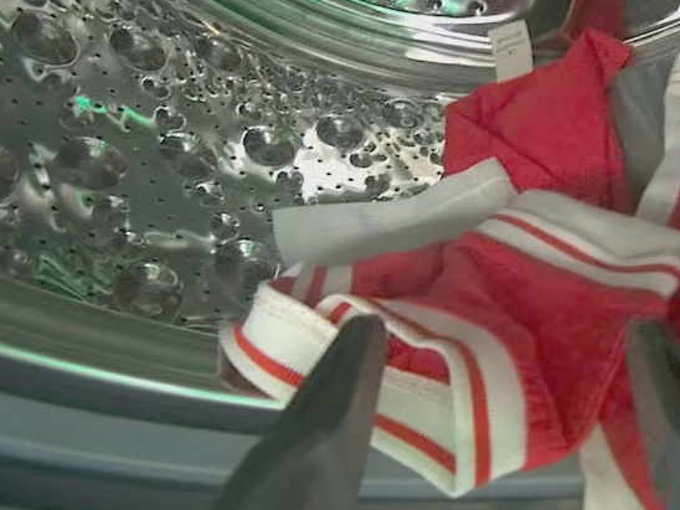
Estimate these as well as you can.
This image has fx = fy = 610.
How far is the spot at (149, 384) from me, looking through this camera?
Approx. 16.5cm.

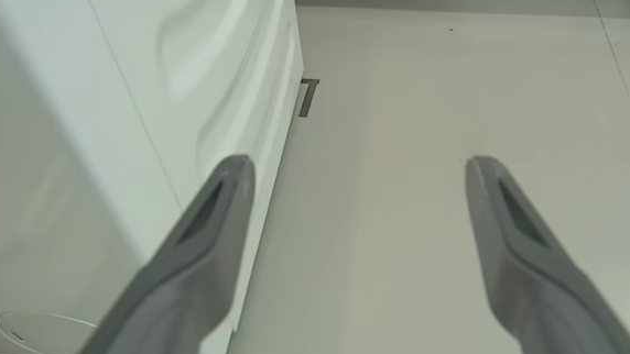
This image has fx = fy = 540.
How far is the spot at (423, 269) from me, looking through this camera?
Approx. 57.2cm.

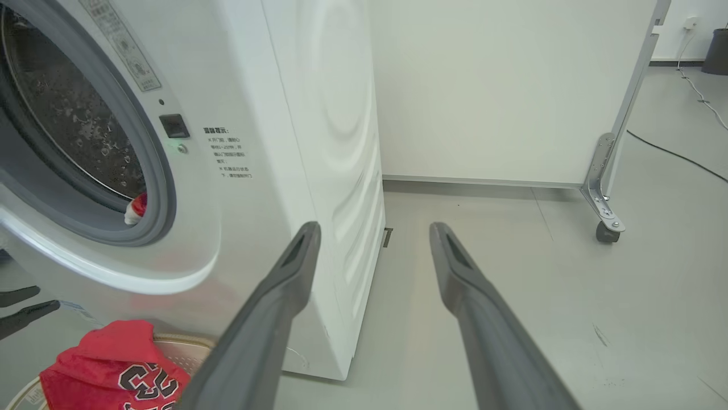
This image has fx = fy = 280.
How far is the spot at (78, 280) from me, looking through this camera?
Approx. 44.7cm.

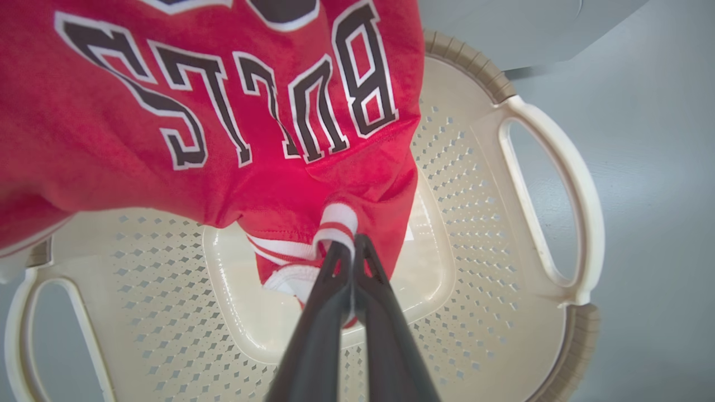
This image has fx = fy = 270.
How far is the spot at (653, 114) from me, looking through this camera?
Approx. 30.3cm.

